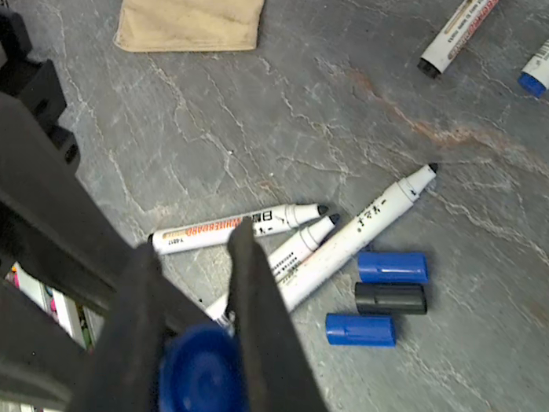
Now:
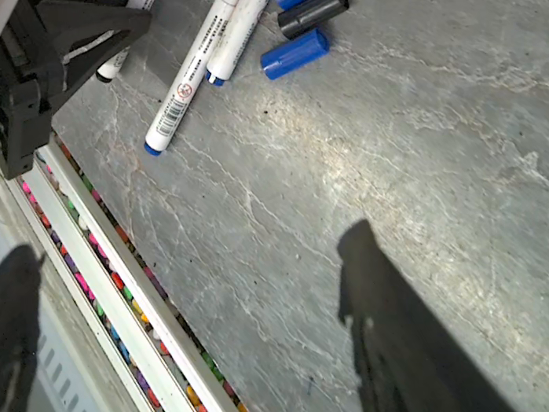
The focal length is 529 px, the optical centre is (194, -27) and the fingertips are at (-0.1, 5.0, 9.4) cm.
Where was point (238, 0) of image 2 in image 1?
[318, 248]
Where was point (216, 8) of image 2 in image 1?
[293, 243]
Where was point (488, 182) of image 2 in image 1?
out of view
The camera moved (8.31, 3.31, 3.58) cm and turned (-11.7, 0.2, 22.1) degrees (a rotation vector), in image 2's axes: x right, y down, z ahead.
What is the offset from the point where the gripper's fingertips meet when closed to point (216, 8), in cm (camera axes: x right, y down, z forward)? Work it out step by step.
In image 1: (293, 243)
Lens distortion: small
Without the rotation = (293, 243) rotated by (11.7, -0.2, -22.1) degrees = (352, 69)
Shift in x = 352 - 216 = 136 px
Pixels from centre = 352 - 194 = 158 px
Depth = (focal length * move right - pixels from centre * move ahead) / shift = (529 * 8.31 - 158 * 3.58) / 136 = (4395.99 - 565.64) / 136 = 3830.35 / 136 = 28.2 cm
Right of the camera: about 1.2 cm
Down from the camera: about 1.7 cm
Offset = (right, down, depth) - fingertips = (1.2, 1.7, 28.2) - (-0.1, 5.0, 9.4) = (1.3, -3.3, 18.8) cm
Would closing now pinch that exact spot? no
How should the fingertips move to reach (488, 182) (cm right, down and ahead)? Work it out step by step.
In image 1: out of view, so can't triangulate
Depth by eye: about 21.8 cm
Right of the camera: about 12.1 cm
Down from the camera: about 8.1 cm
Offset = (right, down, depth) - fingertips = (12.1, 8.1, 21.8) - (-0.1, 5.0, 9.4) = (12.2, 3.1, 12.4) cm
Would closing now pinch that exact spot? no
